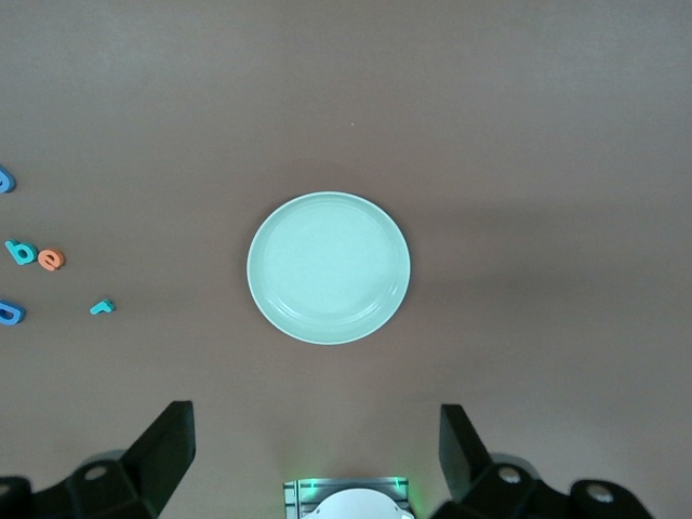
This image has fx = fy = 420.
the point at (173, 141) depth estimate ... 48 centimetres
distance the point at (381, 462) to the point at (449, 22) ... 61 centimetres
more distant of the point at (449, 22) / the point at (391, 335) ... the point at (391, 335)
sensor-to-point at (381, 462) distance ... 65 centimetres
